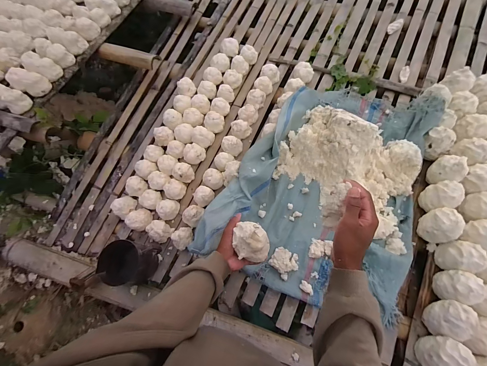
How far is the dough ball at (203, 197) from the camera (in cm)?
81.9
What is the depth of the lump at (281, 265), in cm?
73.9
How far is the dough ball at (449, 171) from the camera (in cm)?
74.9
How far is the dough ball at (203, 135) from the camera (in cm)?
88.7
